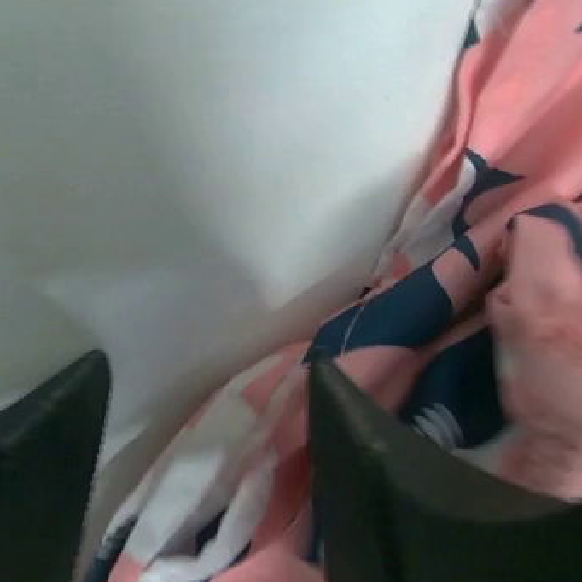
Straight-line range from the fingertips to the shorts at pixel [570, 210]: 0.090 m.
